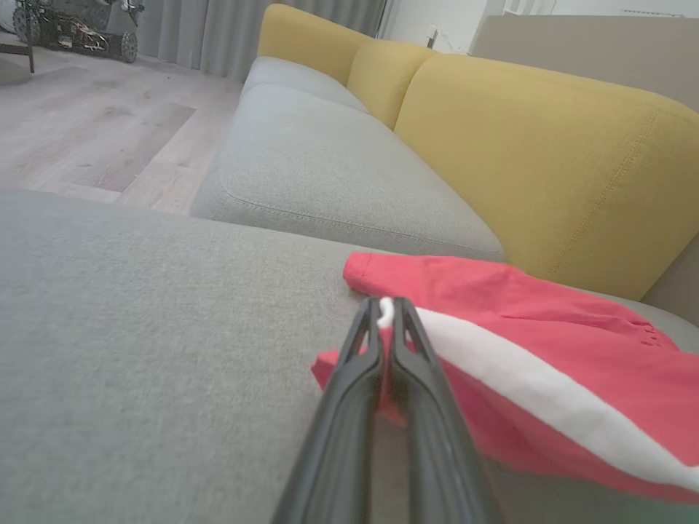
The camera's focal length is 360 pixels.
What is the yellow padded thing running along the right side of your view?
It is the backrest of a sofa.
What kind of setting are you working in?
An indoor room, like a lounge
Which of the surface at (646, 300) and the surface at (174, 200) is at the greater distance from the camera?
The surface at (174, 200)
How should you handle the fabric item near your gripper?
Pinch a fold of it gently and lift slowly so it doesn't snag or slip.
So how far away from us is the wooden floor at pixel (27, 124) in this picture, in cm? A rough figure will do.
132 centimeters
